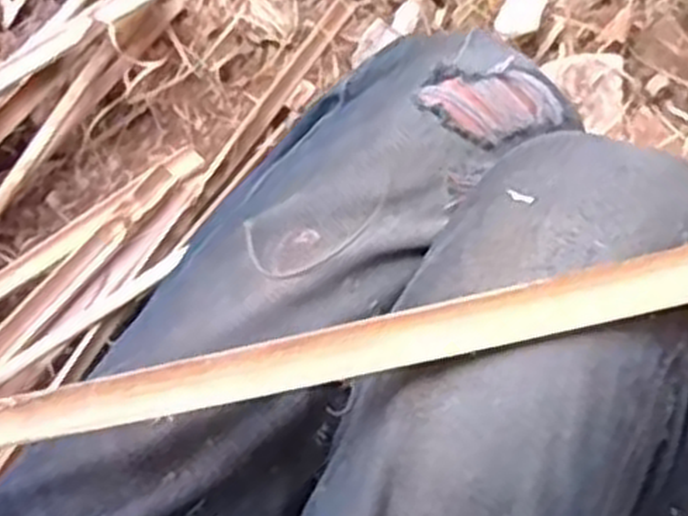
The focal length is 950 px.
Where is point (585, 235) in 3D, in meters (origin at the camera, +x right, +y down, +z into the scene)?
(0.091, -0.008, 0.361)

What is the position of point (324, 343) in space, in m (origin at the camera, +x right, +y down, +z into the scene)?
(-0.008, 0.034, 0.380)

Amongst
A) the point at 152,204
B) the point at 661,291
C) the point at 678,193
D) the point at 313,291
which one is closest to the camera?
the point at 661,291

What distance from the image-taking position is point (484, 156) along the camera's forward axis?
442 millimetres

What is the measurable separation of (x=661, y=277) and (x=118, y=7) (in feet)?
2.206

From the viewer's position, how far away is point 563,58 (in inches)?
34.91

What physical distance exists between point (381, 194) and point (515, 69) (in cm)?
8.8

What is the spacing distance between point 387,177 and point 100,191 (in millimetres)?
536

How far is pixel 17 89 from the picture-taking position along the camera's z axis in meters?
0.878

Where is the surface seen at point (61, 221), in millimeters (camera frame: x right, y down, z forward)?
(-267, -34, 904)

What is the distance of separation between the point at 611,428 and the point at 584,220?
0.265ft

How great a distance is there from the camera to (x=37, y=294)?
2.775 feet

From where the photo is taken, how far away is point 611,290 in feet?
1.150

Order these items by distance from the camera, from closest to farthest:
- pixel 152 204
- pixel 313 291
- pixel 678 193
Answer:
pixel 678 193, pixel 313 291, pixel 152 204

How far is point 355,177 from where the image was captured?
443 mm

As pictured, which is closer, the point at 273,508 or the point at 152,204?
the point at 273,508

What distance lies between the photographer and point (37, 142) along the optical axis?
2.886 feet

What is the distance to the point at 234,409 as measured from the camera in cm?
43.4

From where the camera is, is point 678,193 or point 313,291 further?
point 313,291

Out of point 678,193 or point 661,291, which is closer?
point 661,291

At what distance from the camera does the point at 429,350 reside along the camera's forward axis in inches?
14.43

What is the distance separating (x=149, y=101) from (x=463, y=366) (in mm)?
635

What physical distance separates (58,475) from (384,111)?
0.232m
